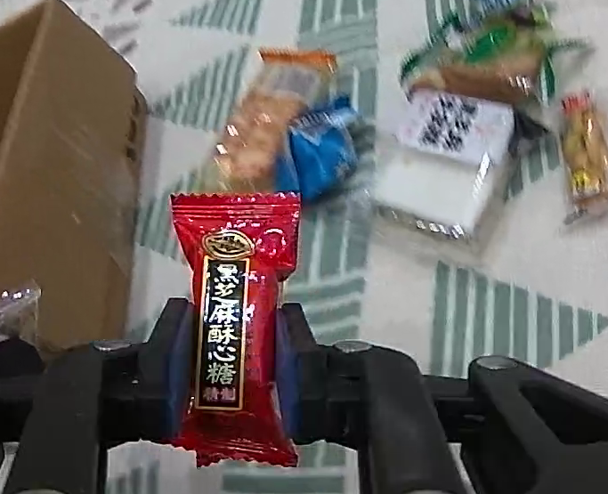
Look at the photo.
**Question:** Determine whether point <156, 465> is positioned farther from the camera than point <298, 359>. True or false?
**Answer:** True.

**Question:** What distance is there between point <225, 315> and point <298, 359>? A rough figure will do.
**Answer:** Somewhere around 4 cm.

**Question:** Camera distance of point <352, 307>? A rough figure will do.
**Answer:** Somewhere near 28 cm.

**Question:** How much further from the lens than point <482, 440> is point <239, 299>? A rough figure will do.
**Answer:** The gap is 5 cm.

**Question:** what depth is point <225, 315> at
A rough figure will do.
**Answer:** Roughly 14 cm from the viewpoint.

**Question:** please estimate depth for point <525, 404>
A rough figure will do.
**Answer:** Looks like 8 cm.

